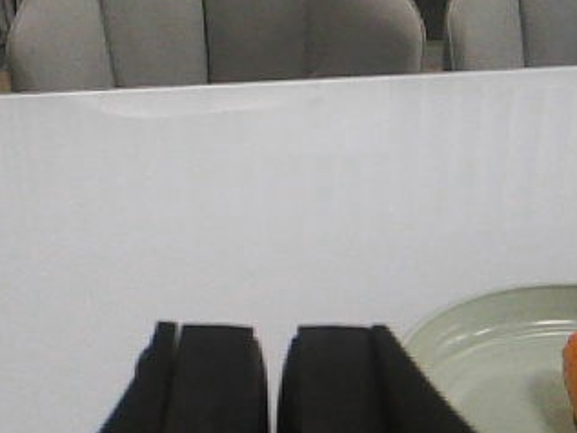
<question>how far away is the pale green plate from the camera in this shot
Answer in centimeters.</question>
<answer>roughly 42.1cm</answer>
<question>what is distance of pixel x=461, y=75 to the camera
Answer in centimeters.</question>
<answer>roughly 87.3cm</answer>
